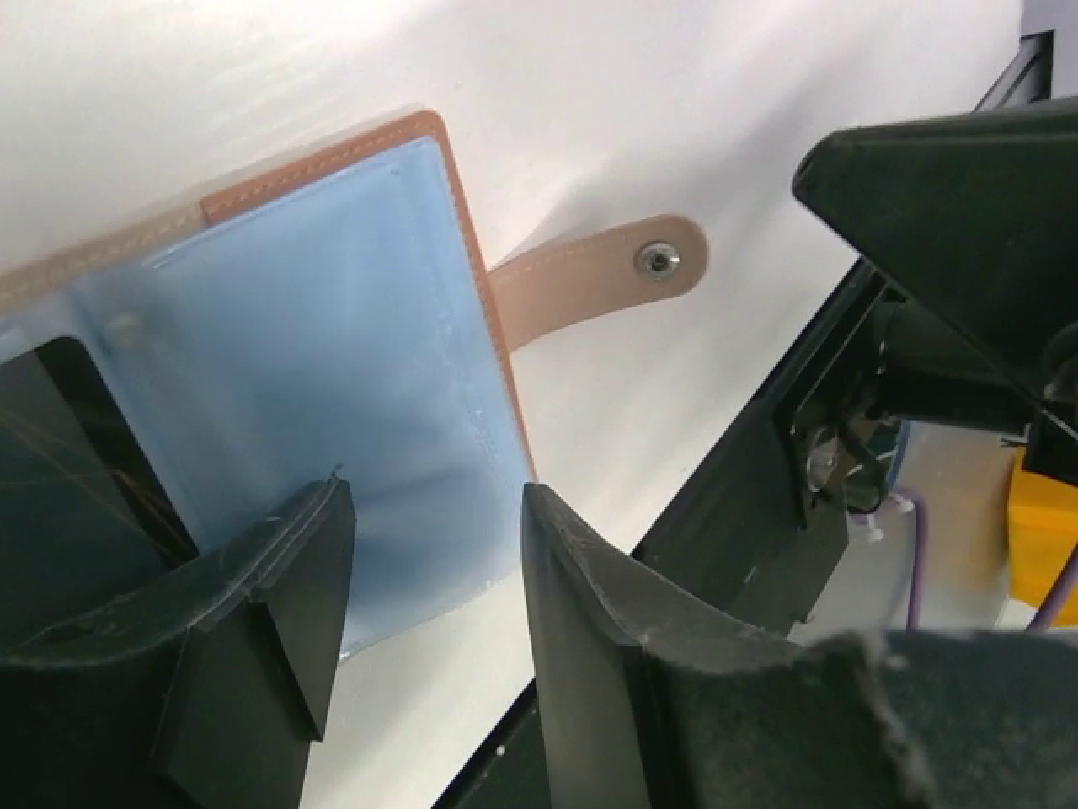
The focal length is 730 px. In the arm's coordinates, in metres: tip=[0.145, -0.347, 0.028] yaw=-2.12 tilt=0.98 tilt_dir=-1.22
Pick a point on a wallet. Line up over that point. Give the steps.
Wallet: pixel (0, 455)
Spot straight below the gripper: (393, 481)
Error right in the picture ~ -0.073 m
Error up in the picture ~ 0.018 m
Picture right, in the arm's axes = (cos(yaw), sin(yaw)) = (cos(-2.12), sin(-2.12)) = (-0.522, -0.853)
Picture up, in the arm's axes = (-sin(yaw), cos(yaw)) = (0.853, -0.522)
Move = error right * picture right + error up * picture up = -0.073 * (-0.522, -0.853) + 0.018 * (0.853, -0.522) = (0.053, 0.053) m
New position = tip + move = (0.145, -0.347) + (0.053, 0.053) = (0.198, -0.294) m
Distance to move = sqrt(0.053**2 + 0.053**2) = 0.075 m
Lined up to begin with (within 0.02 m)? 0.075 >= 0.02, so no
